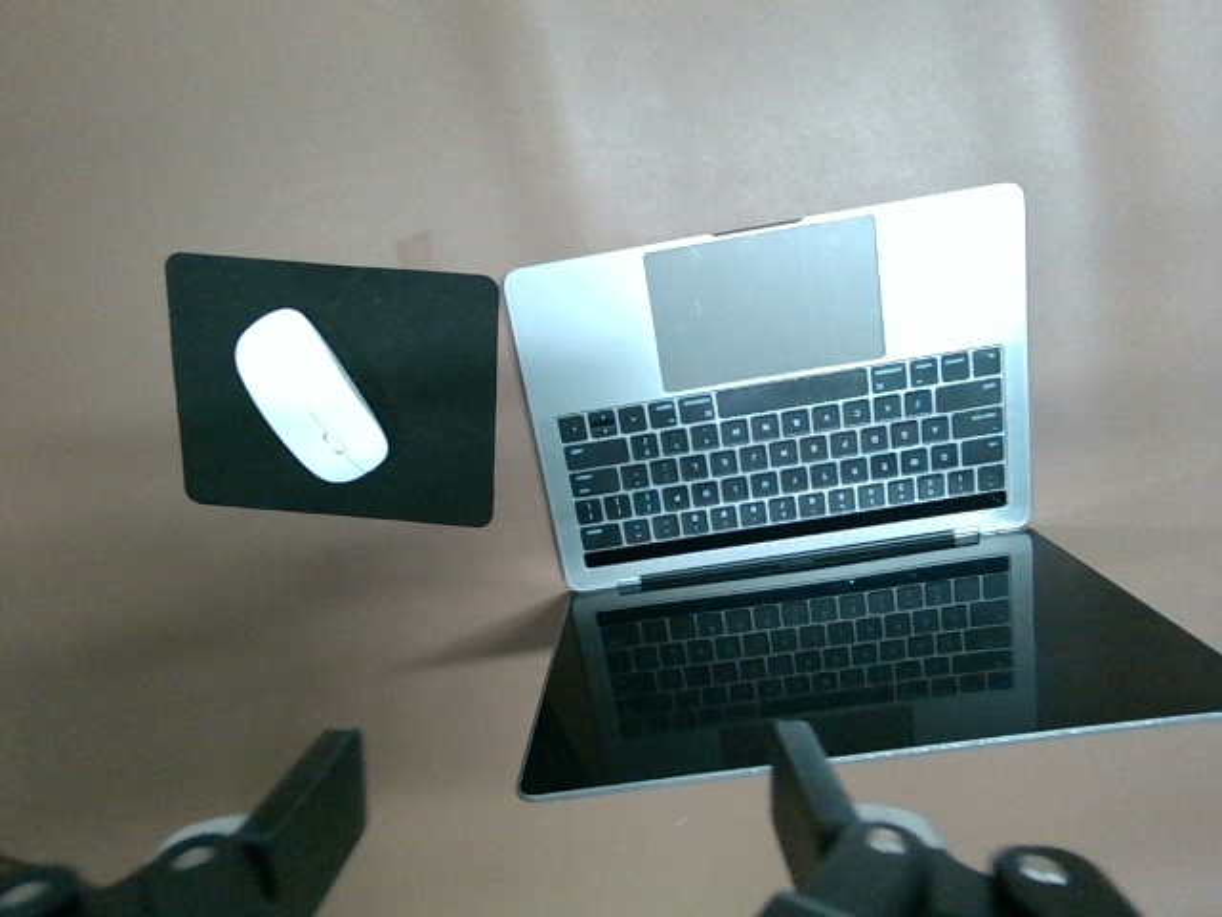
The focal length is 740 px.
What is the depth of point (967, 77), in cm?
40.4
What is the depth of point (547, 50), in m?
0.41
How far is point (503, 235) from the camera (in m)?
0.44
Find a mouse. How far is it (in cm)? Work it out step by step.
Pixel: (294, 377)
Edges: (256, 322), (359, 476)
Apparent size = sqrt((359 - 256)^2 + (476 - 322)^2) = 185 px
Actual size: about 11.0 cm
Distance from the camera = focal length * actual size / apparent size = 740 * 11.0 / 185 = 44.0 cm
